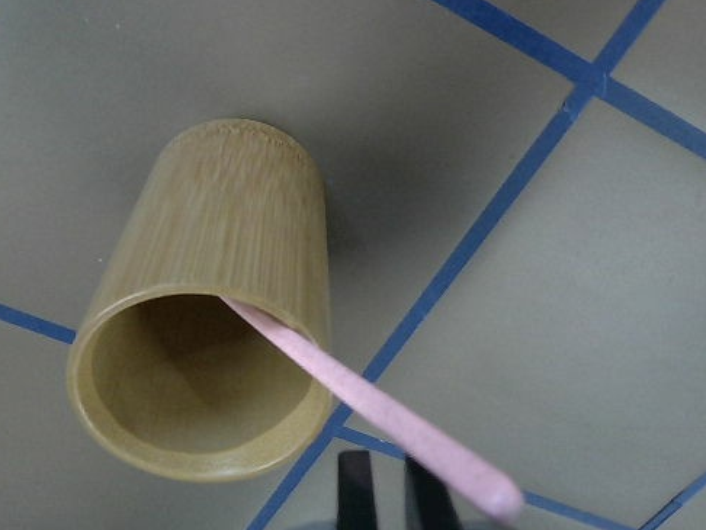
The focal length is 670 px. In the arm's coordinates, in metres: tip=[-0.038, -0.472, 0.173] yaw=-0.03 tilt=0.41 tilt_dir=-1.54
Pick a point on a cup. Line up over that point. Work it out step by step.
Cup: at (180, 389)
Spot straight below the gripper: (351, 194)
Gap right in the image ≈ -0.069 m
Gap up in the image ≈ -0.040 m
Image right, in the arm's axes = (cos(yaw), sin(yaw)) = (cos(-0.03), sin(-0.03)) = (1.000, -0.030)
Image up, in the arm's axes = (-sin(yaw), cos(yaw)) = (0.030, 1.000)
Move = gap right * image right + gap up * image up = -0.069 * (1.000, -0.030) + (-0.040) * (0.030, 1.000) = (-0.070, -0.038) m
Target = tip + move = (-0.038, -0.472) + (-0.070, -0.038) = (-0.108, -0.510) m
Length of the move = sqrt((-0.070)^2 + (-0.038)^2) = 0.080 m
Lined up already (within 0.02 m)? 0.080 >= 0.02, so no
